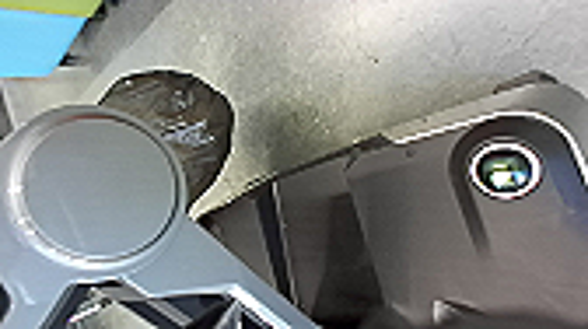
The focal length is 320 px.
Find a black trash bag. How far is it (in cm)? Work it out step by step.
Location: (162, 96)
Edges: (140, 74), (222, 166)
Apparent size = sqrt((222 - 140)^2 + (166 - 74)^2) = 123 px
Real size: about 21.5 cm
Depth = focal length * real size / apparent size = 320 * 21.5 / 123 = 55.9 cm
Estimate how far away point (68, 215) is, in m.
0.225
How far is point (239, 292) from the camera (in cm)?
30.6
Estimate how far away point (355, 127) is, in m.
0.687
